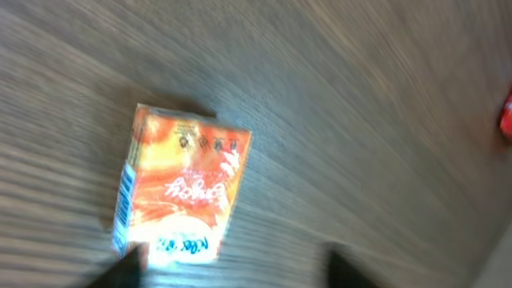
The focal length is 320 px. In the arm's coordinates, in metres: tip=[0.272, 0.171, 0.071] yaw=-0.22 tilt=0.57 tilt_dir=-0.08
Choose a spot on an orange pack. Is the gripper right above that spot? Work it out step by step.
Orange pack: pixel (184, 166)
Where the gripper would land: (168, 184)
Gap right in the picture ~ 0.008 m
Gap up in the picture ~ 0.007 m
Picture right, in the arm's axes = (cos(yaw), sin(yaw)) = (cos(-0.22), sin(-0.22)) = (0.976, -0.218)
Picture up, in the arm's axes = (-sin(yaw), cos(yaw)) = (0.218, 0.976)
Move = gap right * picture right + gap up * picture up = 0.008 * (0.976, -0.218) + 0.007 * (0.218, 0.976) = (0.009, 0.005) m
Goal = tip + move = (0.272, 0.171) + (0.009, 0.005) = (0.281, 0.176) m
Length of the move = sqrt(0.009**2 + 0.005**2) = 0.010 m
Lined up (within 0.02 m)? 0.010 < 0.02, so yes
